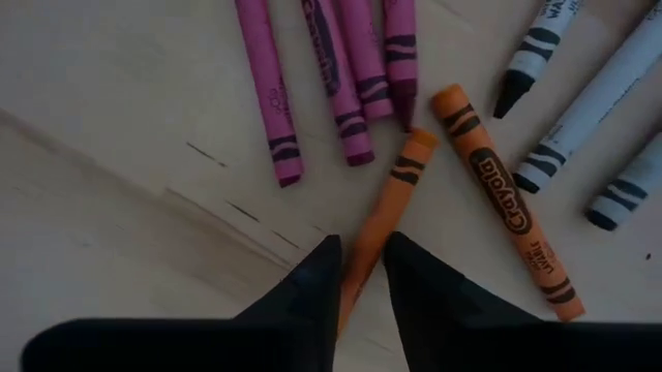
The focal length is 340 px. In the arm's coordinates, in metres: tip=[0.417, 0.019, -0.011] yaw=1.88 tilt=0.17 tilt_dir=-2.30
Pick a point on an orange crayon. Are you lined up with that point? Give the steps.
Orange crayon: at (453, 110)
Where the gripper would land: (365, 245)
Offset right in the image ≈ 0.022 m
Offset up in the image ≈ 0.042 m
Image right, in the arm's axes = (cos(yaw), sin(yaw)) = (cos(1.88), sin(1.88)) = (-0.304, 0.953)
Image up, in the arm's axes = (-sin(yaw), cos(yaw)) = (-0.953, -0.304)
Move = offset right × image right + offset up × image up = 0.022 × (-0.304, 0.953) + 0.042 × (-0.953, -0.304) = (-0.047, 0.008) m
New position = tip + move = (0.417, 0.019) + (-0.047, 0.008) = (0.370, 0.027) m
Length of the move = √((-0.047)² + 0.008²) = 0.048 m
Lined up (within 0.02 m)? 0.048 ≥ 0.02, so no
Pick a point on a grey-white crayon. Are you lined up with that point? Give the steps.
Grey-white crayon: at (637, 55)
Where the gripper would land: (365, 245)
Offset right in the image ≈ 0.065 m
Offset up in the image ≈ 0.057 m
Image right, in the arm's axes = (cos(yaw), sin(yaw)) = (cos(1.88), sin(1.88)) = (-0.304, 0.953)
Image up, in the arm's axes = (-sin(yaw), cos(yaw)) = (-0.953, -0.304)
Move = offset right × image right + offset up × image up = 0.065 × (-0.304, 0.953) + 0.057 × (-0.953, -0.304) = (-0.074, 0.045) m
New position = tip + move = (0.417, 0.019) + (-0.074, 0.045) = (0.343, 0.064) m
Length of the move = √((-0.074)² + 0.045²) = 0.087 m
Lined up (within 0.02 m)? 0.087 ≥ 0.02, so no
